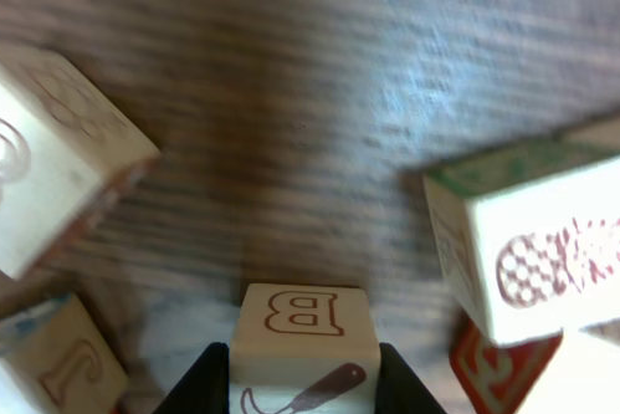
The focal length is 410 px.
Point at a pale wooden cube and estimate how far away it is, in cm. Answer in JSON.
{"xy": [305, 358], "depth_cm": 7.9}
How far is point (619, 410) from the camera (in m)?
0.08
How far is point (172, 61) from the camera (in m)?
0.09
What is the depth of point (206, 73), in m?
0.09
